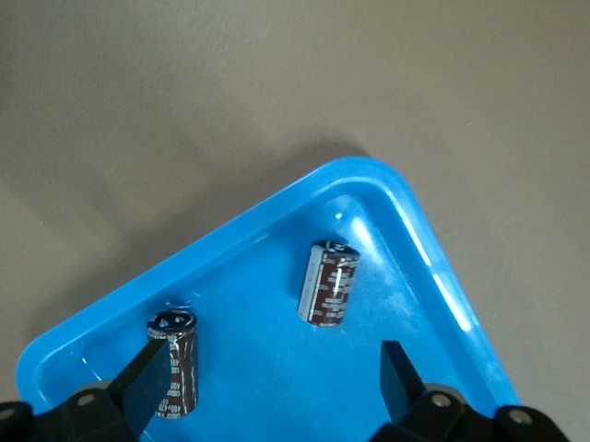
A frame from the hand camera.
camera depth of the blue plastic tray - 0.248 m.
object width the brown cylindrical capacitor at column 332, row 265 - 0.027 m.
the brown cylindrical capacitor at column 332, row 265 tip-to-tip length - 0.051 m.
